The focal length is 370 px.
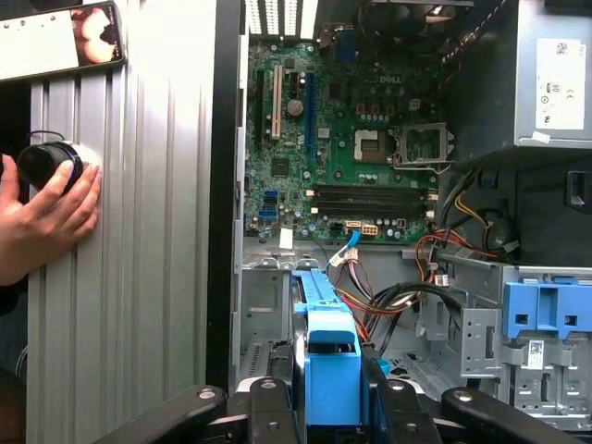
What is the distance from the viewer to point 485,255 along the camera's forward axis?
0.43 metres

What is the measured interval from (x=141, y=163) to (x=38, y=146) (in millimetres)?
110

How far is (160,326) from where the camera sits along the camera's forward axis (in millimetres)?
467

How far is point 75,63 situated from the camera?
0.45 m

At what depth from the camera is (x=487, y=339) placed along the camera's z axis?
0.31m

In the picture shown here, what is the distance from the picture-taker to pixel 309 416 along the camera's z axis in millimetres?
134

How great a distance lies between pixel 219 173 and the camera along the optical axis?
29.5 cm

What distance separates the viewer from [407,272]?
1.545 ft

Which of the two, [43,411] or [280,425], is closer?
[280,425]

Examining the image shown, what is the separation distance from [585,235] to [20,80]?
66.1 cm

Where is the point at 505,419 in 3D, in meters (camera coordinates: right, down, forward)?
(0.055, 0.050, 0.094)

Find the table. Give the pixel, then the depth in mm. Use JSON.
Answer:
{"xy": [158, 231], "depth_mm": 466}

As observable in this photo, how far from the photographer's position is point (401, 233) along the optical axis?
456 mm

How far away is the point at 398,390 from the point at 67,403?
51.2 cm

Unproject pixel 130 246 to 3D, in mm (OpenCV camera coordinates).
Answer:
(-211, 25, 465)

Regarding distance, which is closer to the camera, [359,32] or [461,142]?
[359,32]

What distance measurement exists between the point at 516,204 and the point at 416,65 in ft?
0.72

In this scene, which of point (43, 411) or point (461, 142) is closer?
point (461, 142)
